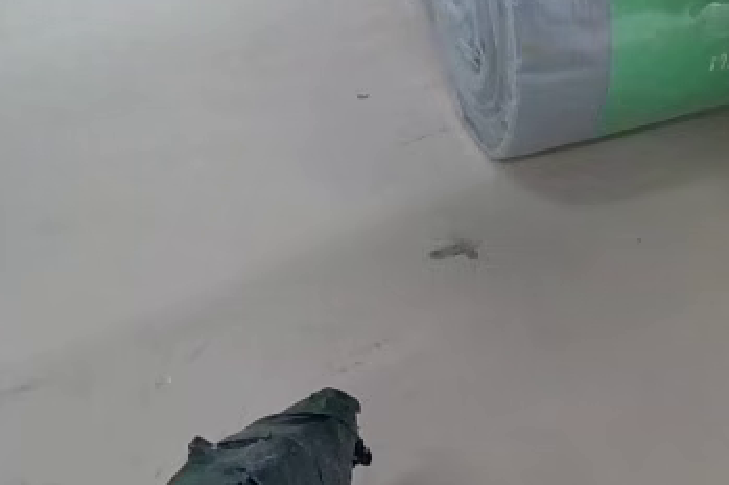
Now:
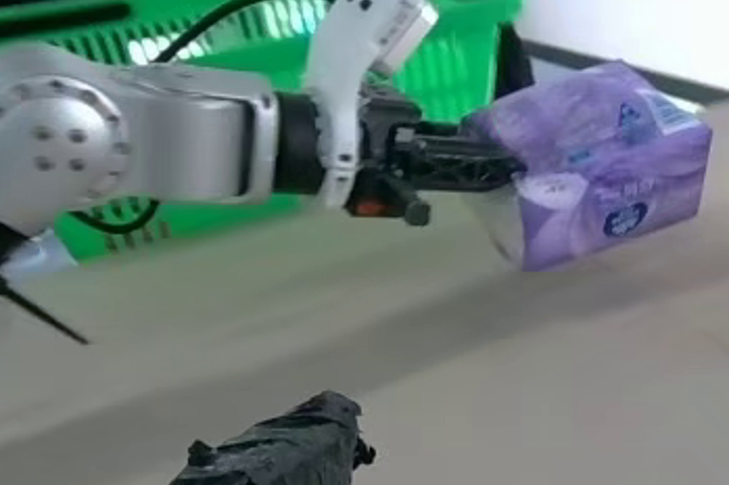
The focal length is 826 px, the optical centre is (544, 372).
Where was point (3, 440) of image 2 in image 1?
out of view
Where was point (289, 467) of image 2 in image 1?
on the gripper
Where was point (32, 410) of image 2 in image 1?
out of view
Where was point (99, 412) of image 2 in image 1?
out of view
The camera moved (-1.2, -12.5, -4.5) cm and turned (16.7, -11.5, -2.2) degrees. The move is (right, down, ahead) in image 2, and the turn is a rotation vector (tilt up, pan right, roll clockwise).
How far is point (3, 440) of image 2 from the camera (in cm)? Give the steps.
Same point in image 1: out of view, so can't triangulate
Estimated depth ≈ 39.6 cm
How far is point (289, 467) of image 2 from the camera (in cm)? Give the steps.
Same point in image 1: it moves with the camera, so can't triangulate
Estimated depth ≈ 7.9 cm
